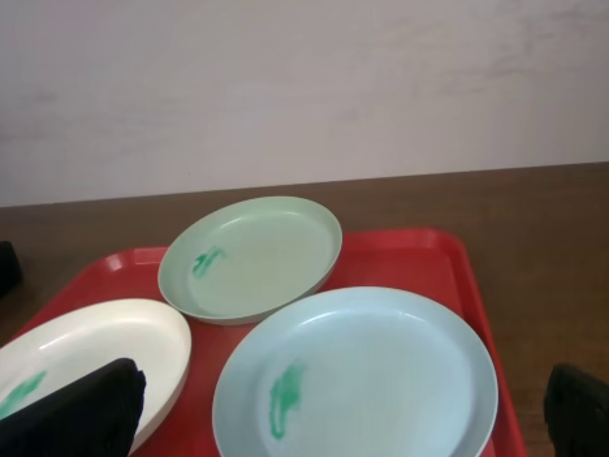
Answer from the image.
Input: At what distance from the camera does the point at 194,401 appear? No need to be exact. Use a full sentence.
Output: The point at 194,401 is at a depth of 31 centimeters.
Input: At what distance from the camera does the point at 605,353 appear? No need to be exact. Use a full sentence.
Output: The point at 605,353 is at a depth of 28 centimeters.
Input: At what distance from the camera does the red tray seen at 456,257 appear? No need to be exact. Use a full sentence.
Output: The red tray seen at 456,257 is at a depth of 39 centimeters.
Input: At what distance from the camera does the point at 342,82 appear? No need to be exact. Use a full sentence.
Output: The point at 342,82 is at a depth of 56 centimeters.
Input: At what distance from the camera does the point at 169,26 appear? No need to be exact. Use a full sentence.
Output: The point at 169,26 is at a depth of 57 centimeters.
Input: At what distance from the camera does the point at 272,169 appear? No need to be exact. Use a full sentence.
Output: The point at 272,169 is at a depth of 64 centimeters.
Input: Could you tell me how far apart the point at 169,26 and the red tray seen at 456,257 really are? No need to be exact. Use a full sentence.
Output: The point at 169,26 and the red tray seen at 456,257 are 47 centimeters apart.
